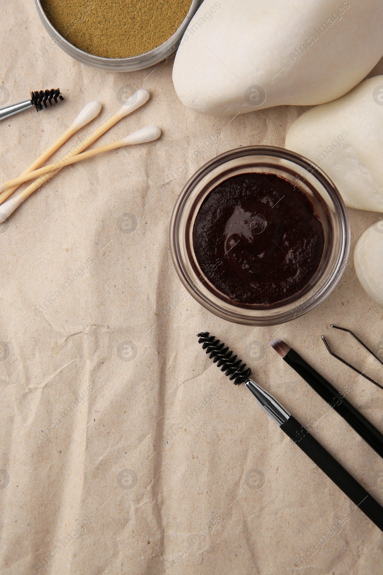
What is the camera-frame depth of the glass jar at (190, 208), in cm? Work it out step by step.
Edges: (169, 238), (351, 238)
True size parallel to the image plane: about 6.5 cm
Size in pixels = 351 - 169 = 182 px
Focal length: about 990 px
Depth = focal length * true size / size in pixels = 990 * 6.5 / 182 = 35.4 cm
